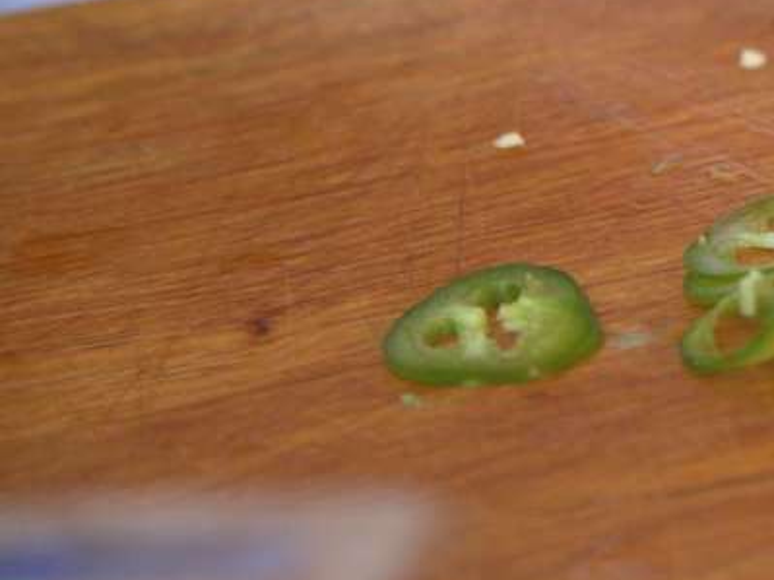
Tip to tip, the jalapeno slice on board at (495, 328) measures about 1.1 in.
